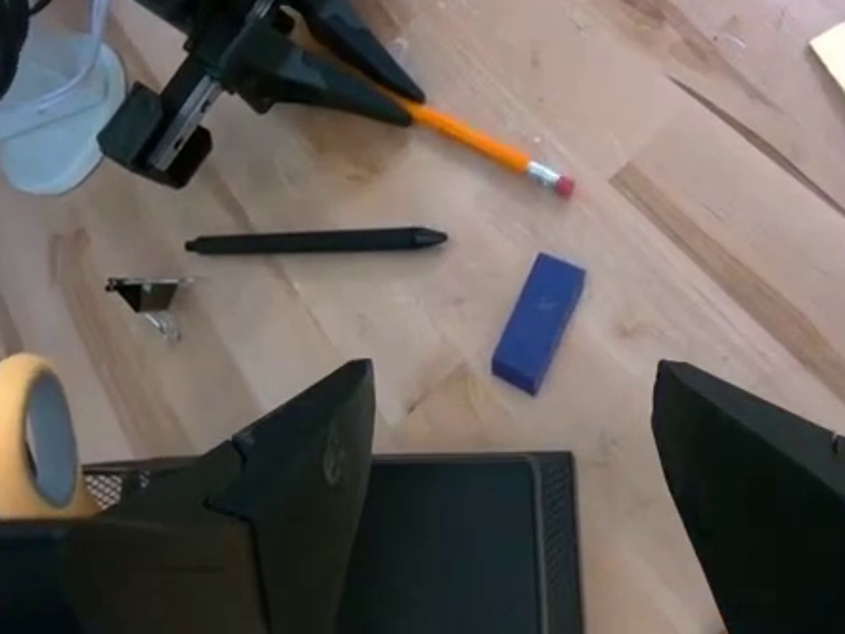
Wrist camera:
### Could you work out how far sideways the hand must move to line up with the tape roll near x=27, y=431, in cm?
11.3 cm to the left

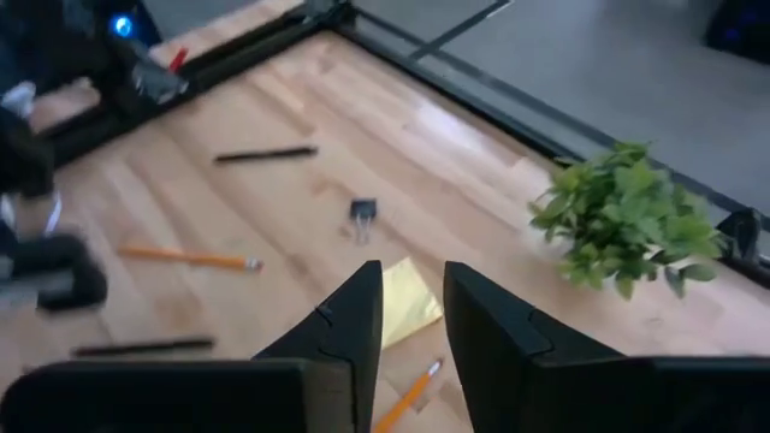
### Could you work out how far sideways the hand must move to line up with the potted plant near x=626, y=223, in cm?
18.2 cm to the right

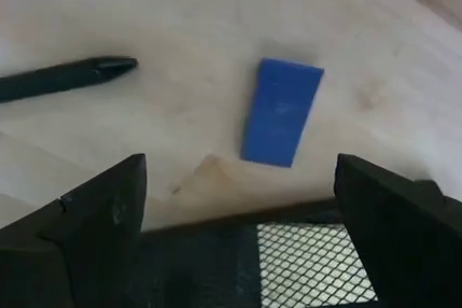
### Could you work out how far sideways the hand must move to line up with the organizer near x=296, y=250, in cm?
2.4 cm to the right

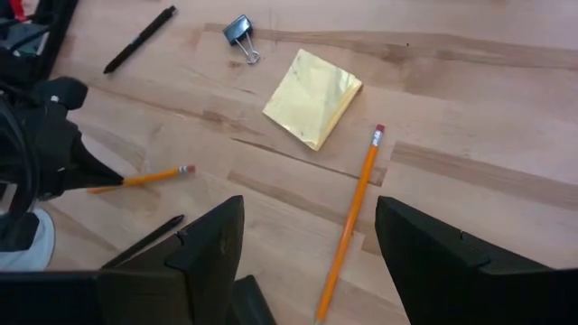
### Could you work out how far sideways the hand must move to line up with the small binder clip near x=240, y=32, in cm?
6.4 cm to the left

